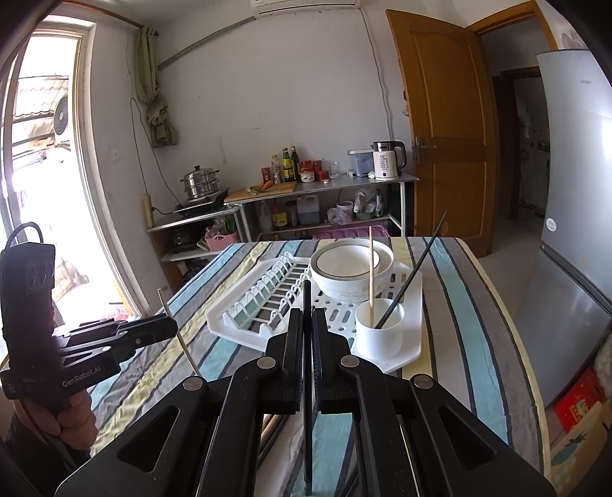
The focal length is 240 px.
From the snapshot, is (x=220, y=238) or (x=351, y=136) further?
(x=351, y=136)

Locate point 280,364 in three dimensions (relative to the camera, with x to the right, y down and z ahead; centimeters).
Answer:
(-0.9, 4.0, 8.0)

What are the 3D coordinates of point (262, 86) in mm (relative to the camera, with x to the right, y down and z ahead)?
(-310, -1284, 1413)

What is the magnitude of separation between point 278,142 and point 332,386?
5.897 feet

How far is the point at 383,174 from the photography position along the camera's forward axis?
4.240ft

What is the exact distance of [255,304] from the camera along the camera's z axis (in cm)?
45.3

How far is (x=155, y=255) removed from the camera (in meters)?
1.492

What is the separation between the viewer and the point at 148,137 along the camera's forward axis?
135.0 centimetres

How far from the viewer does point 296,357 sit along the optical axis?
83 mm

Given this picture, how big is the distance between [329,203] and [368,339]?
5.227 ft

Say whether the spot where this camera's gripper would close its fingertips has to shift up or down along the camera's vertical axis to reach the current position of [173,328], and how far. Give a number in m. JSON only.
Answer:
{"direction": "down", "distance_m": 0.024}

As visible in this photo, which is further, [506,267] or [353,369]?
[506,267]

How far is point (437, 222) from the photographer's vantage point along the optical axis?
1.504 metres

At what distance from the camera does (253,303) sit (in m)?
0.452

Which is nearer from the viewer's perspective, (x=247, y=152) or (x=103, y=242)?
(x=103, y=242)

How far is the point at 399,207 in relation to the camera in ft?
5.167

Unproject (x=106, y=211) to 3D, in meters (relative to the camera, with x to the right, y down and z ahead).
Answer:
(-1.218, -0.279, 1.046)

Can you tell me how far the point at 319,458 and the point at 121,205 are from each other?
64.15 inches

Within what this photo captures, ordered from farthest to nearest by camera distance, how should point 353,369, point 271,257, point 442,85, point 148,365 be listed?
point 442,85
point 271,257
point 148,365
point 353,369

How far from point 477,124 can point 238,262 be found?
178.9cm

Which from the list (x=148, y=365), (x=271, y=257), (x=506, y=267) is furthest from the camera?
(x=506, y=267)

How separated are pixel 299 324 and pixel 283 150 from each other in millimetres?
1741

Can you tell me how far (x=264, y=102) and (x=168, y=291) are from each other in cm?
162.7

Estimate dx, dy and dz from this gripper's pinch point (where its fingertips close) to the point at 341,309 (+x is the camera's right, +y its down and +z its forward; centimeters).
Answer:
(6.6, 5.8, 28.6)

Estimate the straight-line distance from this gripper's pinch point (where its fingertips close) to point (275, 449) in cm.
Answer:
20.5

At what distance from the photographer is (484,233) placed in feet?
5.020

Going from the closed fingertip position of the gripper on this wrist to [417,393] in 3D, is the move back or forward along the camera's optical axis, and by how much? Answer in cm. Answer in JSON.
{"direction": "back", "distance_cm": 7.0}
